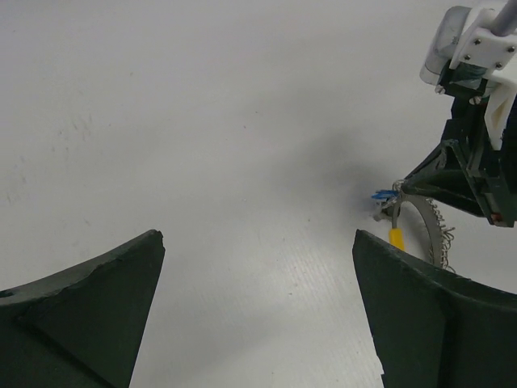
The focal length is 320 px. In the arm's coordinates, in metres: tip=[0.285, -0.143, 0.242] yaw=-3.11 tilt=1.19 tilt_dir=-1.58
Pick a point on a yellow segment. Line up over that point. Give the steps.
Yellow segment: at (396, 234)
Going straight down, the gripper lands at: (242, 271)
Error right in the image: about 0.186 m
Error up in the image: about 0.046 m
Image right, in the arm's axes = (cos(yaw), sin(yaw)) = (cos(-3.11), sin(-3.11)) = (-1.000, -0.032)
Image up, in the arm's axes = (-sin(yaw), cos(yaw)) = (0.032, -1.000)
Move = error right * image right + error up * image up = 0.186 * (-1.000, -0.032) + 0.046 * (0.032, -1.000) = (-0.185, -0.052) m
Goal = tip + move = (0.285, -0.143) + (-0.185, -0.052) = (0.100, -0.195) m
Distance to move = sqrt((-0.185)^2 + (-0.052)^2) = 0.192 m
Lined up before the move (within 0.02 m)? 0.192 >= 0.02, so no
